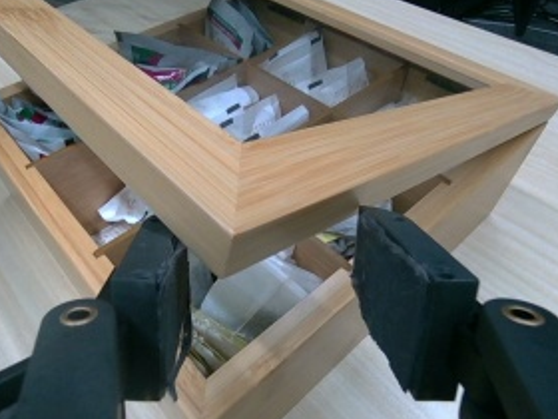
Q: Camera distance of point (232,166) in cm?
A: roughly 9.0 cm
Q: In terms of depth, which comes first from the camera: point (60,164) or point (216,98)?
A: point (60,164)
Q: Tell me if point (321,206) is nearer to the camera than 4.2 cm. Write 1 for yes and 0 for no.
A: 0
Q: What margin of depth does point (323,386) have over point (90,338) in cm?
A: roughly 15.5 cm
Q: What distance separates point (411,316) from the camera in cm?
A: roughly 7.5 cm
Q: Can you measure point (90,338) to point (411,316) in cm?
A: roughly 5.1 cm
